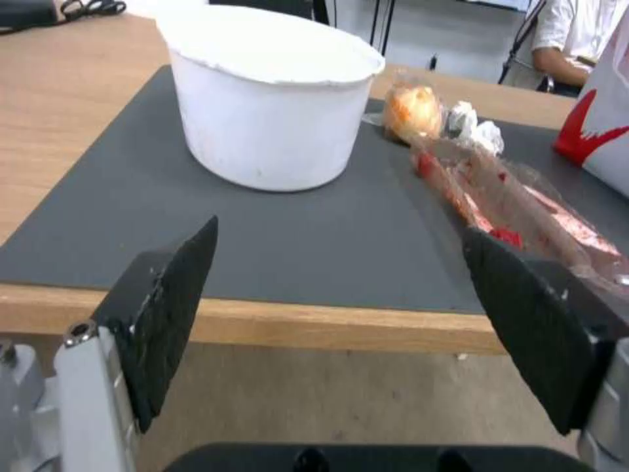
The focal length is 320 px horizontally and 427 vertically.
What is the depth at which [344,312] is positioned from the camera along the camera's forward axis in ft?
0.798

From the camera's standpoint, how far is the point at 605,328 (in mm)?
77

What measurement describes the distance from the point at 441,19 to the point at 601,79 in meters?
2.676

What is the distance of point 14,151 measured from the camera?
309 mm

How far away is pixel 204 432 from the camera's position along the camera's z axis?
3.259 feet

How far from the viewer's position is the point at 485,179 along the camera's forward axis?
1.236 feet

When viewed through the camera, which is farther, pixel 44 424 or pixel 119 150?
pixel 119 150

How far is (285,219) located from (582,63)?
205.9cm

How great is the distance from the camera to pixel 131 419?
2.99 inches

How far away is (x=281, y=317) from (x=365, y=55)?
256 millimetres

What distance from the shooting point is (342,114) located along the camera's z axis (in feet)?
1.003

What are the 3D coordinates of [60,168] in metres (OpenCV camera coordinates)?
(-0.245, -0.049, 0.303)

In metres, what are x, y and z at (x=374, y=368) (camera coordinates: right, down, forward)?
(0.227, 0.371, 1.203)

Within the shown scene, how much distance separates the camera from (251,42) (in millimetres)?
427

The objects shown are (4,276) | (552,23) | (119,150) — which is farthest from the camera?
(552,23)

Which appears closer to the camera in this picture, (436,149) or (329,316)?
(329,316)

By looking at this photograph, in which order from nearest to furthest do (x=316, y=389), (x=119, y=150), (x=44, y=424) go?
(x=44, y=424) < (x=119, y=150) < (x=316, y=389)

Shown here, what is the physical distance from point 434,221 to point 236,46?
0.303 meters

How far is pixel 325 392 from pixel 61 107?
3.204 feet

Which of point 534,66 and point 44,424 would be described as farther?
point 534,66

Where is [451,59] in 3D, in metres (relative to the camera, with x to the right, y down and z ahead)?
(1.251, -1.214, 2.890)

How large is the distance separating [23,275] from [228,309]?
0.141 meters

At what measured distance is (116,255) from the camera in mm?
241
